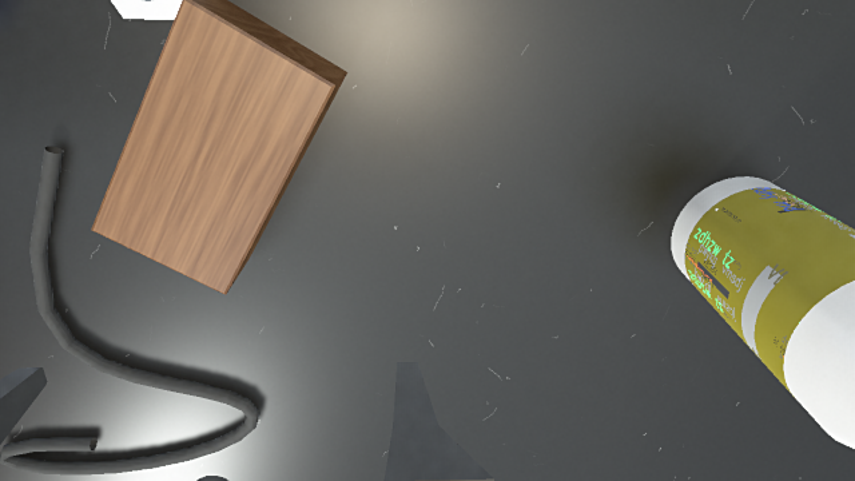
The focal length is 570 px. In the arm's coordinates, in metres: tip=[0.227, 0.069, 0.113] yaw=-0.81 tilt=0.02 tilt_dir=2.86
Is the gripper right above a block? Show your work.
Block: at (215, 142)
Spot straight below the gripper: (328, 170)
Gap right in the image: about -0.032 m
Gap up in the image: about 0.021 m
Image right, in the arm's axes = (cos(yaw), sin(yaw)) = (cos(-0.81), sin(-0.81)) = (0.689, -0.724)
Image up, in the arm's axes = (-sin(yaw), cos(yaw)) = (0.724, 0.689)
Move = gap right * image right + gap up * image up = -0.032 * (0.689, -0.724) + 0.021 * (0.724, 0.689) = (-0.007, 0.038) m
Goal = tip + move = (0.227, 0.069) + (-0.007, 0.038) = (0.220, 0.107) m
Length of the move = sqrt((-0.007)^2 + 0.038^2) = 0.039 m
Lined up (within 0.02 m)? 0.039 >= 0.02, so no
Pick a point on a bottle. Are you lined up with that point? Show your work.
Bottle: at (779, 287)
Spot straight below the gripper: (328, 170)
Gap right in the image: about 0.155 m
Gap up in the image: about -0.017 m
Image right, in the arm's axes = (cos(yaw), sin(yaw)) = (cos(-0.81), sin(-0.81)) = (0.689, -0.724)
Image up, in the arm's axes = (-sin(yaw), cos(yaw)) = (0.724, 0.689)
Move = gap right * image right + gap up * image up = 0.155 * (0.689, -0.724) + (-0.017) * (0.724, 0.689) = (0.094, -0.124) m
Goal = tip + move = (0.227, 0.069) + (0.094, -0.124) = (0.321, -0.055) m
Length of the move = sqrt(0.094^2 + (-0.124)^2) = 0.156 m
Lined up (within 0.02 m)? 0.156 >= 0.02, so no
